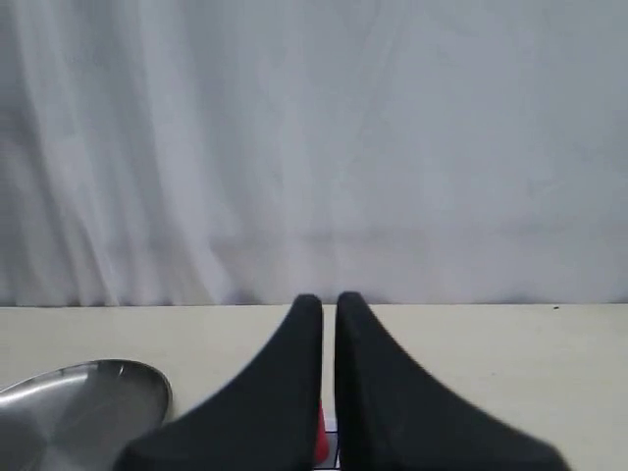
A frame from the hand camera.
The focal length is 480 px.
Prompt: The spot at pixel (83, 440) is how far from the camera? No need to be exact.
Response: 52 cm

Prompt: Given the spot at pixel (132, 142) and the spot at pixel (521, 330), return the one closer to the camera.
Response: the spot at pixel (521, 330)

Prompt: What depth would a depth sensor at the camera report for the spot at pixel (315, 107)? No need to be exact.
Response: 66 cm

Prompt: How much distance separates the camera from the spot at pixel (614, 376)? No need to be exact.
Response: 53 cm

Prompt: Compare the spot at pixel (268, 263) with the spot at pixel (453, 23): which one is closer to the camera?
Response: the spot at pixel (453, 23)

